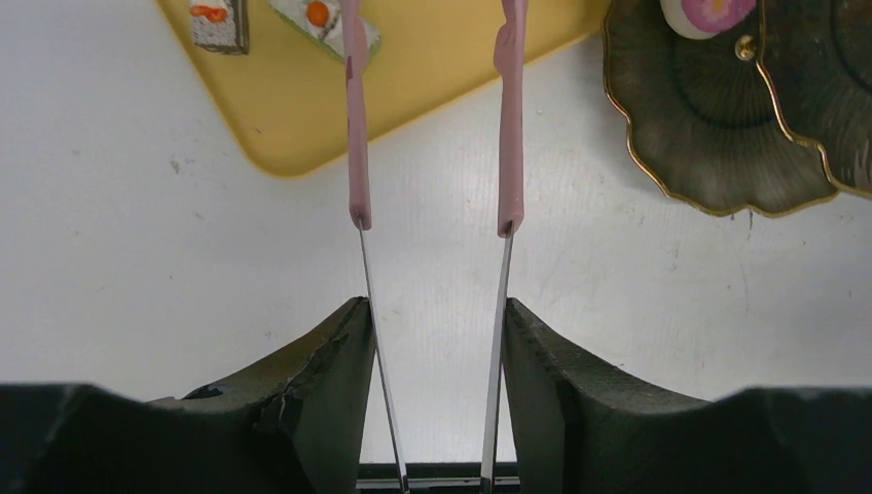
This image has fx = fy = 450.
Query: Quick one: fingertip distance to the tray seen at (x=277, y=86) (centimetres)? Answer in a sentence.
Result: The tray is 23.6 cm away.
